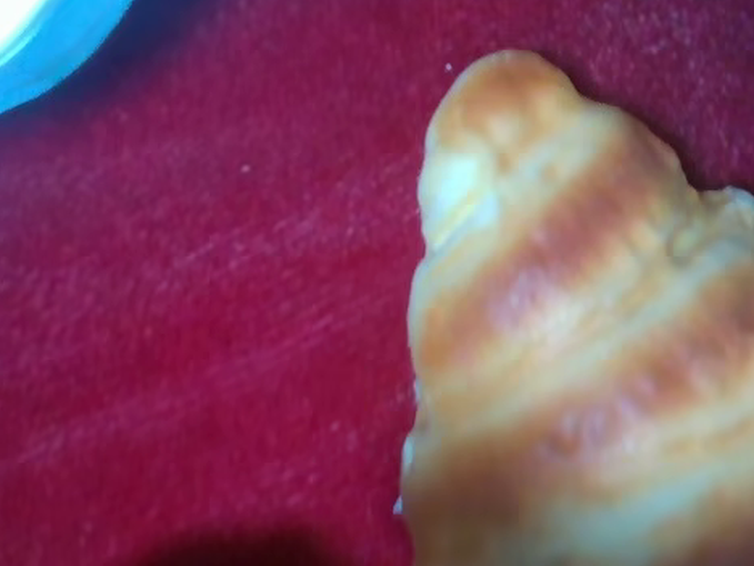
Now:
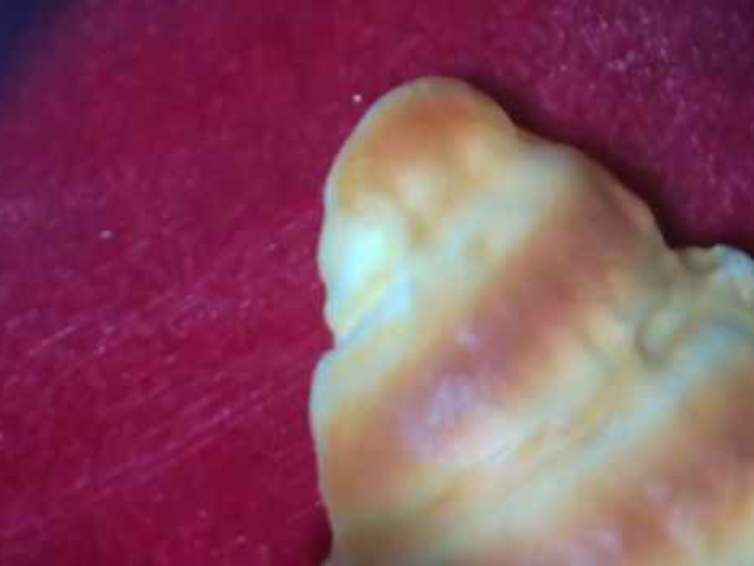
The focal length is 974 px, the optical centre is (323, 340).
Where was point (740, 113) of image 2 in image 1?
[747, 90]
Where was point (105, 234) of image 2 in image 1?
[245, 169]
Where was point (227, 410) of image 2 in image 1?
[332, 316]
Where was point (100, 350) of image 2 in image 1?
[232, 265]
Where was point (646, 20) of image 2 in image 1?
[675, 15]
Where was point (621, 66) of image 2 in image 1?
[654, 50]
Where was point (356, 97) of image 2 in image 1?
[448, 66]
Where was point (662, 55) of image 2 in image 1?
[687, 43]
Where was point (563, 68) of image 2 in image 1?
[609, 50]
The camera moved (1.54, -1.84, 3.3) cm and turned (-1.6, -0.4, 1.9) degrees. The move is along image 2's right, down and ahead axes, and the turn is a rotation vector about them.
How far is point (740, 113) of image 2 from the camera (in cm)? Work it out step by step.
Same point in image 1: (747, 90)
Lens distortion: small
With the camera's turn undone = (747, 90) rotated by (1.6, 0.4, -1.9) degrees = (749, 46)
Parallax in y = 46 - 113 = -67 px
Pixels from centre = 46 - 340 = -294 px
Depth = (focal length * move down - pixels from centre * move ahead) / parallax = (974 * (-1.84) - (-294) * 3.3) / (-67) = (-1792.16 - (-970.2)) / (-67) = -821.96 / (-67) = 12.3 cm
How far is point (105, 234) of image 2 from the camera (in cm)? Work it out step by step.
Same point in image 1: (245, 169)
Lens distortion: small
With the camera's turn undone = (245, 169) rotated by (1.6, 0.4, -1.9) degrees = (245, 144)
Parallax in x = 245 - 105 = 140 px
Pixels from centre = 245 - 323 = -78 px
Depth = (focal length * move right - pixels from centre * move ahead) / parallax = (974 * 1.54 - (-78) * 3.3) / 140 = (1499.96 - (-257.4)) / 140 = 1757.36 / 140 = 12.6 cm
